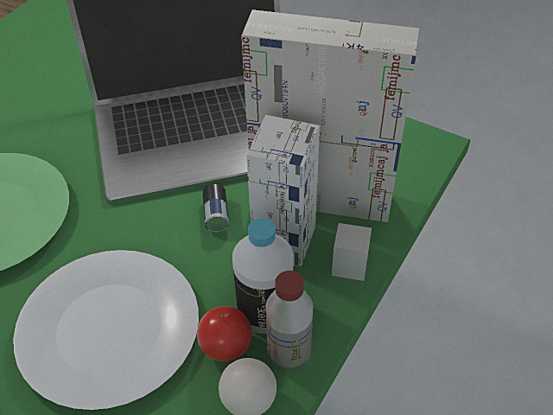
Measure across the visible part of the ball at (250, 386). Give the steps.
Physical size ≈ 6.2 cm
Opposite edges: (219, 386), (276, 386)
Apparent size = 276 − 219 = 57 px
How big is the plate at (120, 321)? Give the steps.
Physical size ≈ 22.3 cm
Opposite edges: (20, 372), (191, 287)
Apparent size = √((191 − 20)² + (372 − 287)²) = 191 px
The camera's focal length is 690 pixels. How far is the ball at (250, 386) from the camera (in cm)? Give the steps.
Depth = focal length × physical size / apparent size = 690 × 6.2 / 57 = 75.1 cm
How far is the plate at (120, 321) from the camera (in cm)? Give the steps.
Depth = focal length × physical size / apparent size = 690 × 22.3 / 191 = 80.6 cm
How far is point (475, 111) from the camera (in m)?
2.376
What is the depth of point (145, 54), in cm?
108.5
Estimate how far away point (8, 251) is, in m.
0.928
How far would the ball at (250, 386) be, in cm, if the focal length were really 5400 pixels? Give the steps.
Depth = focal length × physical size / apparent size = 5400 × 6.2 / 57 = 587.4 cm
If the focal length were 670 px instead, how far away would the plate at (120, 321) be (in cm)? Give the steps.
Depth = focal length × physical size / apparent size = 670 × 22.3 / 191 = 78.2 cm
